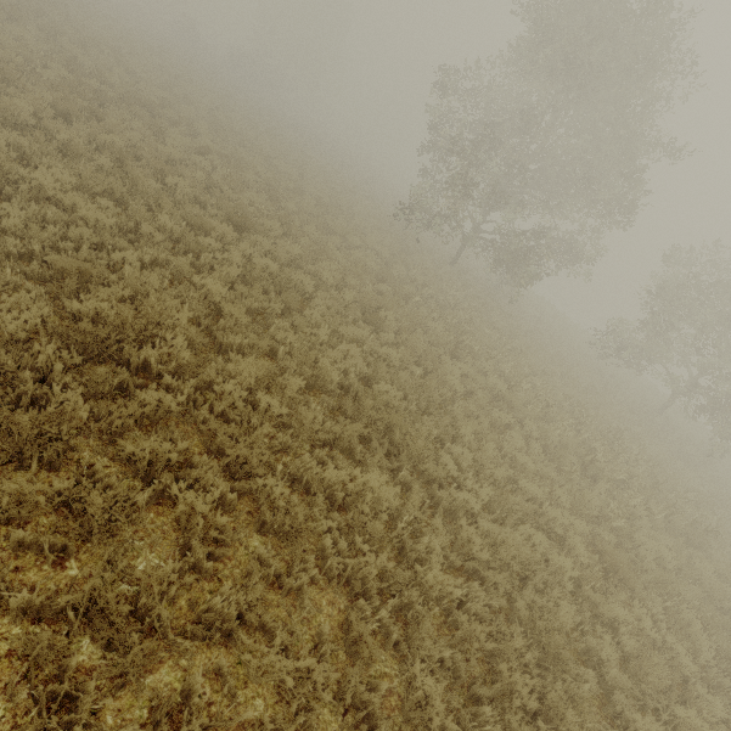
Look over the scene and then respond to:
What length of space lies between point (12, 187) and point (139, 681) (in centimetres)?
827

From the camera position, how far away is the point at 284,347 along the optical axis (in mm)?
7247

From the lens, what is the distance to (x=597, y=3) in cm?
1592

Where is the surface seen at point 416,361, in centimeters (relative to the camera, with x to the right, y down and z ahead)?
(141, -11, 1083)

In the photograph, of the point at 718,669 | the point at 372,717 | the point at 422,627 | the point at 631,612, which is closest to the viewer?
the point at 372,717

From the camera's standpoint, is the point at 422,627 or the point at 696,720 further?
the point at 696,720

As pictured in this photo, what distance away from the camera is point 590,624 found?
6.10 meters

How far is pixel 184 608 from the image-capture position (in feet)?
11.8

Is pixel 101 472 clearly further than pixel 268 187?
No

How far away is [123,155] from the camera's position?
9.46 meters

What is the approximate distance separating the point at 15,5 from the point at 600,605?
87.8 ft

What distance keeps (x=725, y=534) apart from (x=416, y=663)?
47.4ft

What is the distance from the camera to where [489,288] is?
23741 millimetres

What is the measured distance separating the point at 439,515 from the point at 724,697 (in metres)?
5.40

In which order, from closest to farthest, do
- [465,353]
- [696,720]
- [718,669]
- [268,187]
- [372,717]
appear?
1. [372,717]
2. [696,720]
3. [718,669]
4. [465,353]
5. [268,187]

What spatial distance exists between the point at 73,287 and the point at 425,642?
6.45 m

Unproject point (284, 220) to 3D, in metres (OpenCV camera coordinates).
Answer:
(-2.66, -4.72, 12.67)

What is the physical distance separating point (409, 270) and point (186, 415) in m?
14.6

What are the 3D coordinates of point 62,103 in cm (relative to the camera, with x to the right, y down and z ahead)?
(-785, -678, 1004)

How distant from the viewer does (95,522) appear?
341 centimetres

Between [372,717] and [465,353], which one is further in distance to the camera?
[465,353]

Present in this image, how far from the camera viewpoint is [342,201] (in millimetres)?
20605

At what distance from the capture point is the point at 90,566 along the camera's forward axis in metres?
3.47
